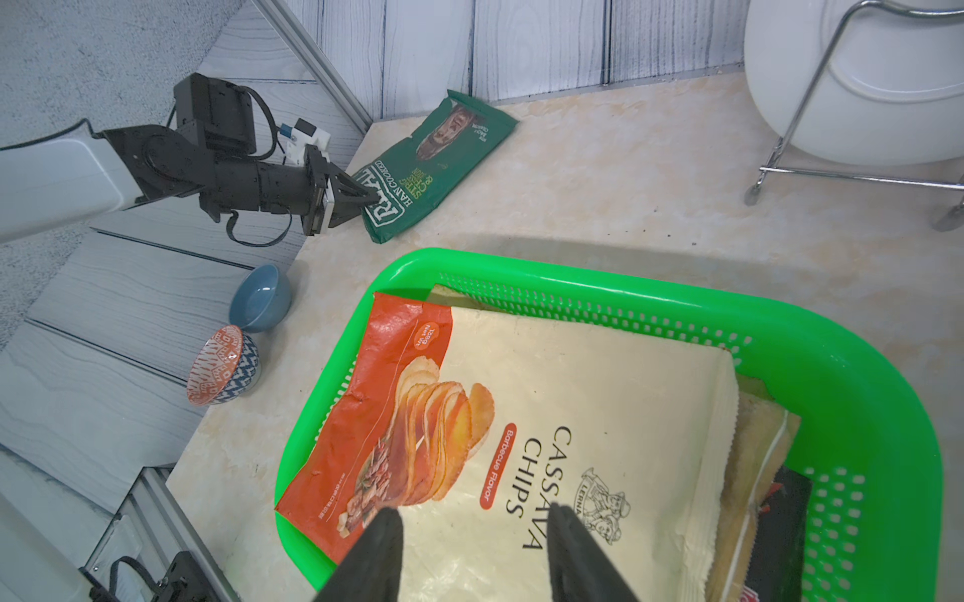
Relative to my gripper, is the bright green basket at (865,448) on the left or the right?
Hmm, right.

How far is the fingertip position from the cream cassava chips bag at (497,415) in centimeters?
My estimate: 13.2 centimetres.

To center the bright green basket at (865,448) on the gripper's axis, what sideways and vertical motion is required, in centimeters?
Shift 17.8 centimetres right and 2.9 centimetres down.

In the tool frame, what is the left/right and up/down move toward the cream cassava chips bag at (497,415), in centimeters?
Move 1.3 centimetres right and 6.6 centimetres down.

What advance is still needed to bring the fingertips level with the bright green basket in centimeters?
Approximately 5.3 centimetres.

